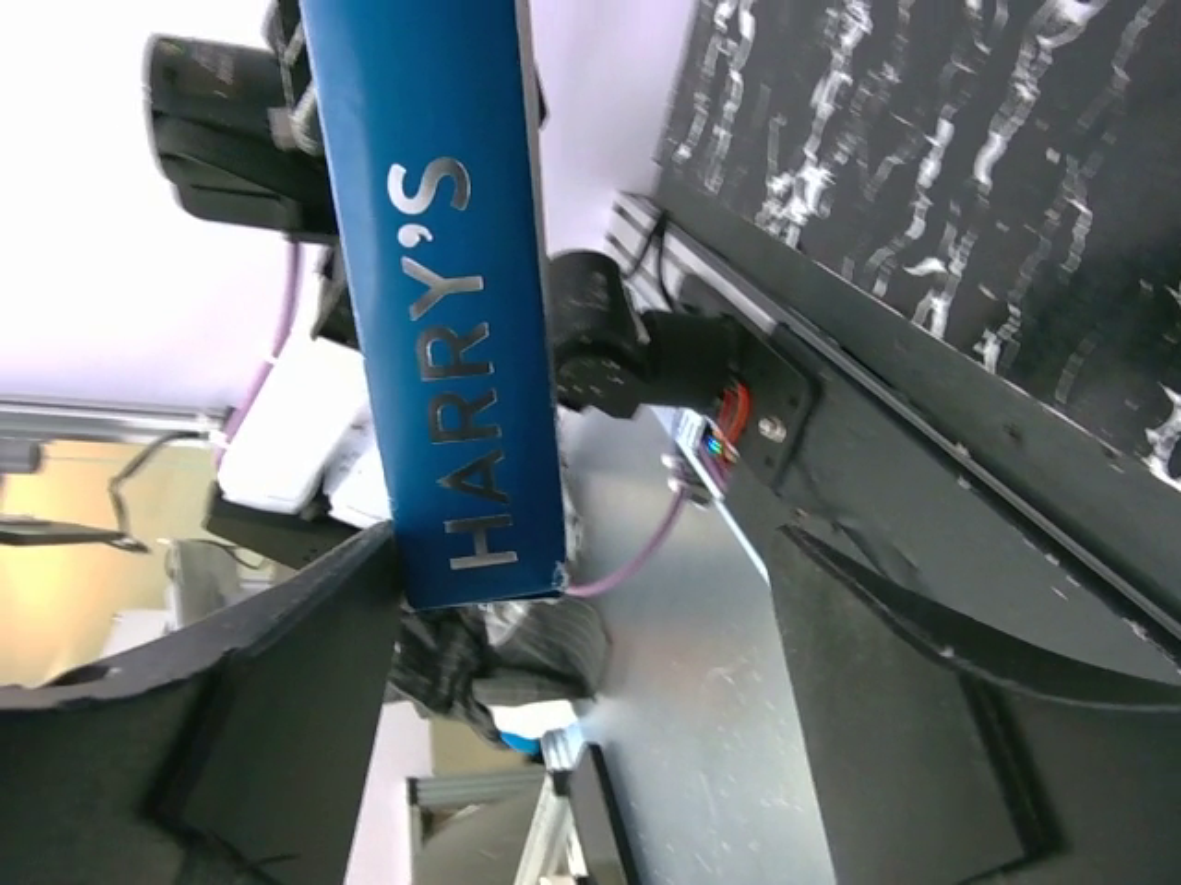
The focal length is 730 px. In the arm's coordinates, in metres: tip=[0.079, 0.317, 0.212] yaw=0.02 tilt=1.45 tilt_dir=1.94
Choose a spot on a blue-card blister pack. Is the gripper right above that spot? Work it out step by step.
Blue-card blister pack: pixel (425, 83)
Going straight down, the gripper lands: right of the picture
Error right in the picture ~ 0.055 m (as if seen from straight overhead; perspective puts the point's pixel left of the landing spot)
Error up in the picture ~ 0.054 m
Picture right, in the arm's axes = (cos(yaw), sin(yaw)) = (cos(0.02), sin(0.02)) = (1.000, 0.020)
Picture up, in the arm's axes = (-sin(yaw), cos(yaw)) = (-0.020, 1.000)
Move = error right * picture right + error up * picture up = 0.055 * (1.000, 0.020) + 0.054 * (-0.020, 1.000) = (0.054, 0.055) m
New position = tip + move = (0.079, 0.317) + (0.054, 0.055) = (0.133, 0.372) m
Length of the move = sqrt(0.054**2 + 0.055**2) = 0.077 m
Lined up (within 0.02 m)? 0.077 >= 0.02, so no
